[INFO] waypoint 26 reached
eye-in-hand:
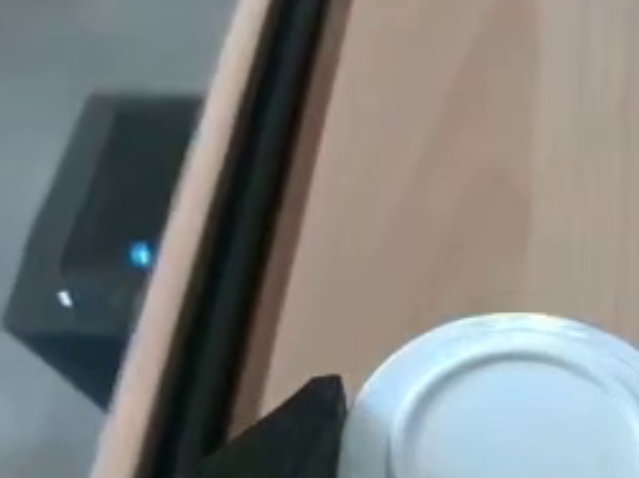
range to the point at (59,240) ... 74.0cm
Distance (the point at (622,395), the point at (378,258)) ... 16.8cm
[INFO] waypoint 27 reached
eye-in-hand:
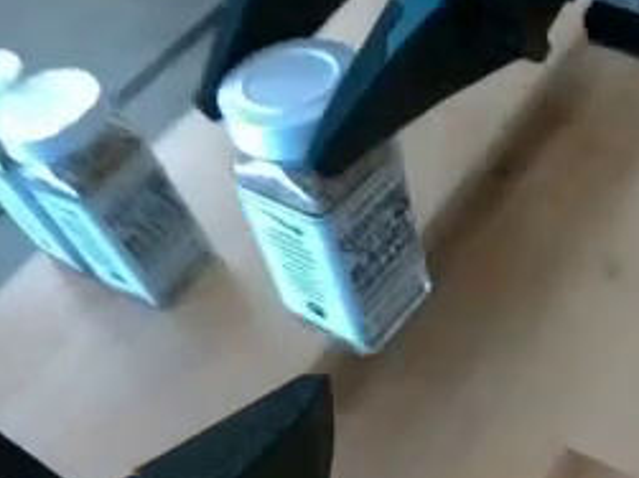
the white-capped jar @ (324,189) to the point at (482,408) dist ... 15.5cm
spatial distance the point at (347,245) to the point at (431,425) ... 12.7cm
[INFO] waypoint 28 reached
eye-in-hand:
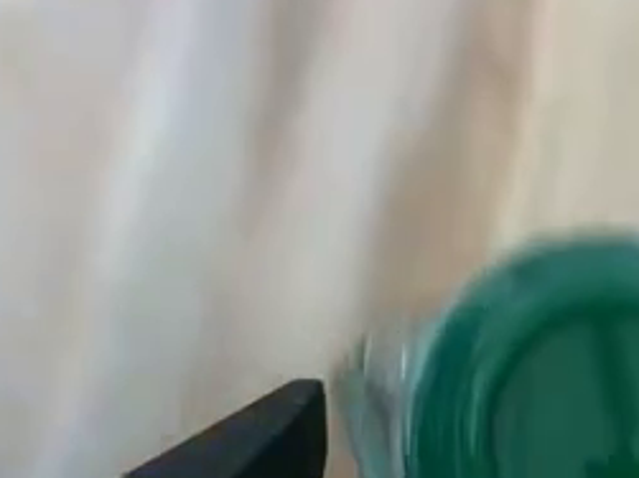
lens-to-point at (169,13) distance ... 20.4cm
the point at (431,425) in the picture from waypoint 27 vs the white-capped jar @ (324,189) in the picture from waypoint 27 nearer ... The white-capped jar @ (324,189) in the picture from waypoint 27
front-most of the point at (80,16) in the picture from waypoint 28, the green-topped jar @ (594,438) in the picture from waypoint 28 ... The green-topped jar @ (594,438) in the picture from waypoint 28
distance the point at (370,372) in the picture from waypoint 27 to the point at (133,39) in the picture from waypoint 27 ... 223.8cm
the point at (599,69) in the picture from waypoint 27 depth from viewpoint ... 49.3cm
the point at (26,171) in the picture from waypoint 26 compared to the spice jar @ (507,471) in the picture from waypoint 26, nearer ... The spice jar @ (507,471) in the picture from waypoint 26
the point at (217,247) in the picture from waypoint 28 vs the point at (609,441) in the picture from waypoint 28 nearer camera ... The point at (609,441) in the picture from waypoint 28
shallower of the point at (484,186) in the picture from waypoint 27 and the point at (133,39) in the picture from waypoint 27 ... The point at (484,186) in the picture from waypoint 27
